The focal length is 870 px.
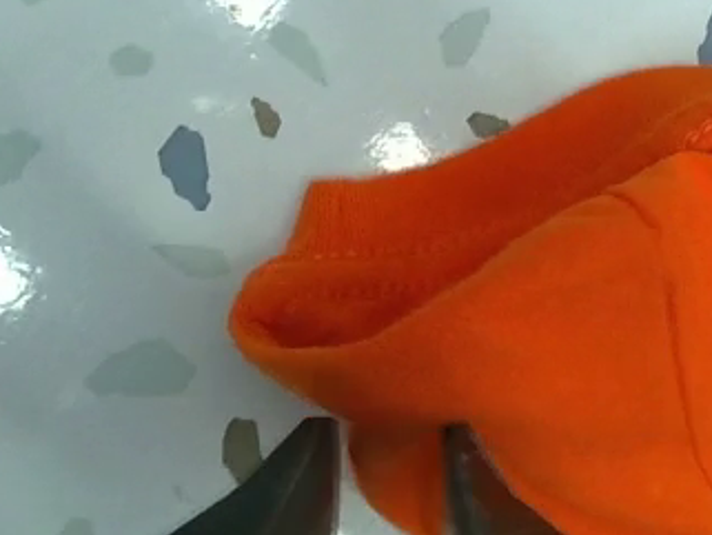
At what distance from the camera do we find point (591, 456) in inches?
6.27

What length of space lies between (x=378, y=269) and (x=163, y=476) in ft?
0.200

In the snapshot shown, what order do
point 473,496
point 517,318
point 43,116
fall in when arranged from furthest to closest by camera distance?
1. point 43,116
2. point 517,318
3. point 473,496

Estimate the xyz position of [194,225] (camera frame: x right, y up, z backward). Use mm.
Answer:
(-31, 8, -173)

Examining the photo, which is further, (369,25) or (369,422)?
(369,25)

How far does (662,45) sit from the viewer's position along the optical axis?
182 millimetres

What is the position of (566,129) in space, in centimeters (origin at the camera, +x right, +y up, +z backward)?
(4.3, 2.8, -17.3)

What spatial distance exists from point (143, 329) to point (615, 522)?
10.1cm

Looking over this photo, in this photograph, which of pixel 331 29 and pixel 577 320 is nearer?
pixel 577 320

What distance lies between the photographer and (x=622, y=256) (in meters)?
0.146

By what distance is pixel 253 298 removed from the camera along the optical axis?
164 mm

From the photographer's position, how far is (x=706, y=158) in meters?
0.152

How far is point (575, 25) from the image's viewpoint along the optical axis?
7.05 inches

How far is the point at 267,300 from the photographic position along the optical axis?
16.4cm

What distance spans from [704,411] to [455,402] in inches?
2.10

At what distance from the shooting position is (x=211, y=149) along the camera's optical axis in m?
0.171

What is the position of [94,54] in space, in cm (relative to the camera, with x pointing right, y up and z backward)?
(-4.8, 3.9, -16.6)

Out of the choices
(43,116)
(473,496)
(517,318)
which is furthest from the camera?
(43,116)

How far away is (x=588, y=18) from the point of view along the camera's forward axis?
17.9 centimetres

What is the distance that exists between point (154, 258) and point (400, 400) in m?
0.058

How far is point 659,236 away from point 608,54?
52 mm

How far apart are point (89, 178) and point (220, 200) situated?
24 mm

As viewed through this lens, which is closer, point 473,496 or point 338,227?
point 473,496
